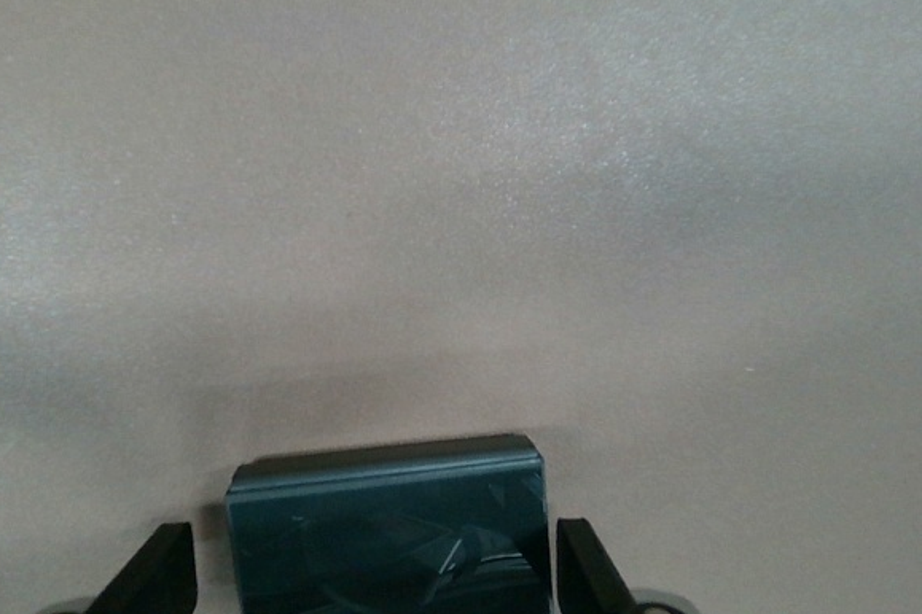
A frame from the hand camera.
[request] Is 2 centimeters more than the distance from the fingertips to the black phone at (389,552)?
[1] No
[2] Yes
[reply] [1]
